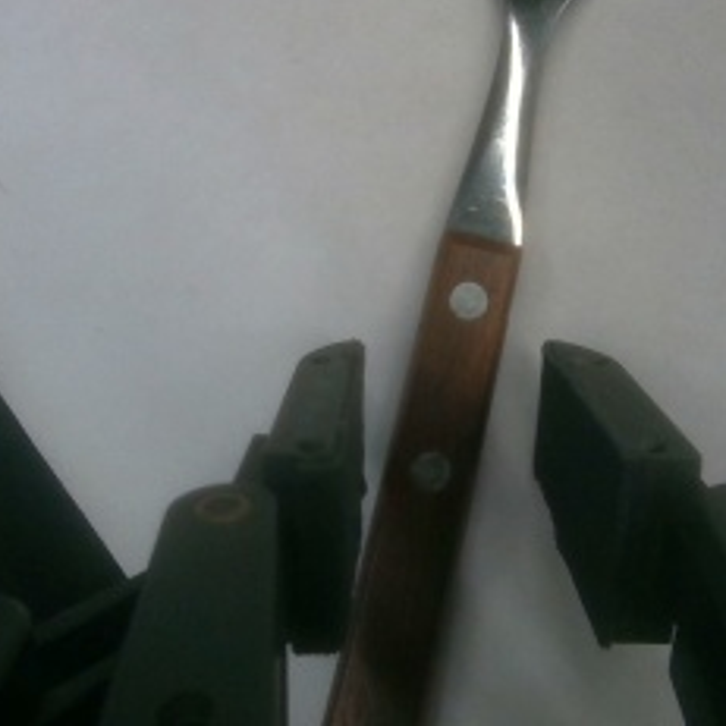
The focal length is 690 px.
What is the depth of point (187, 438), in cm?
11.9
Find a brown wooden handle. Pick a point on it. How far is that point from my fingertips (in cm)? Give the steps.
Where the fingertips would meet: pixel (446, 389), depth ≈ 11.2 cm
Brown wooden handle: pixel (381, 686), depth ≈ 11.0 cm
Forward = object depth - fingertip depth = 11.0 - 11.2 = -0.2 cm
Right of the fingertips ≈ -1.0 cm
Down from the fingertips ≈ 4.8 cm
Distance = √(forward² + right² + down²) = √((-0.2)² + (-1.0)² + 4.8²) = 4.9 cm
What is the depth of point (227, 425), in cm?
11.8
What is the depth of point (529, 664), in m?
0.112
